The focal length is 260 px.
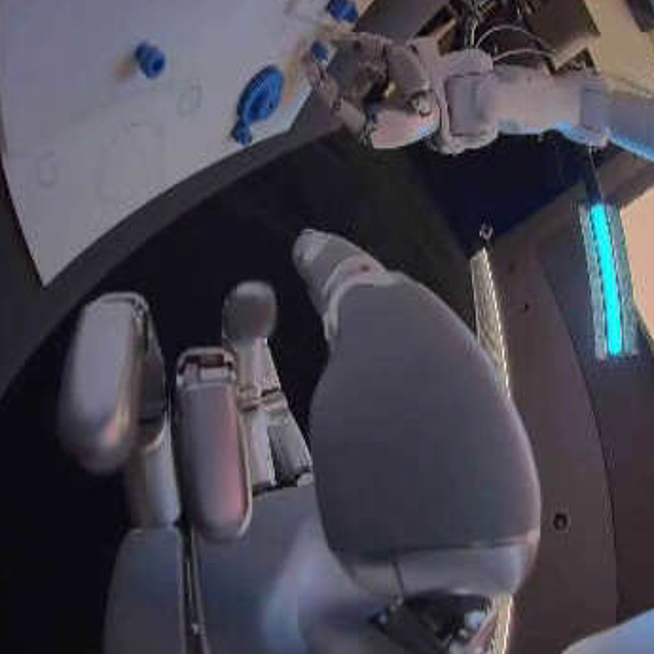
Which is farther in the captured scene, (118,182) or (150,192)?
(150,192)

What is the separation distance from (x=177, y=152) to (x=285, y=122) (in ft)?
0.747

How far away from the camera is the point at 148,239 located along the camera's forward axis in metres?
0.270

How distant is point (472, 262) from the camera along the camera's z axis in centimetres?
269.9

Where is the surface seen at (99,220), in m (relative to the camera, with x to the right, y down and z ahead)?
(-0.190, -0.073, 0.156)

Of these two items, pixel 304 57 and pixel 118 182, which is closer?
pixel 118 182

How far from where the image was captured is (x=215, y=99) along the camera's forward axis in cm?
18.6

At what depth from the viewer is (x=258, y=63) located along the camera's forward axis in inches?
7.59

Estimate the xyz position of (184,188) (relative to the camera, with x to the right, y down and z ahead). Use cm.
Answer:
(-18.8, -14.8, 29.0)

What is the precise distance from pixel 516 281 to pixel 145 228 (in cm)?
277.6

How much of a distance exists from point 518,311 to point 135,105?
258.8cm

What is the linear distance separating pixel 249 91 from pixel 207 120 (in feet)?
0.161

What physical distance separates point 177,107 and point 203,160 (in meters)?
0.097

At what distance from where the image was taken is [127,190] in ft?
0.553

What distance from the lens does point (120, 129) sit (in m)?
0.119

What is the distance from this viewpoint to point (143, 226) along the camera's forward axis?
0.252 meters

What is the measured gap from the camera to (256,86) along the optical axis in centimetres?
20.9

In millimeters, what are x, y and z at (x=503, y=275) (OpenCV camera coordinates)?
(1821, -431, 2264)

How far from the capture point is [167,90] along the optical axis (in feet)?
0.433

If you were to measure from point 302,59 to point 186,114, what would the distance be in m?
0.158
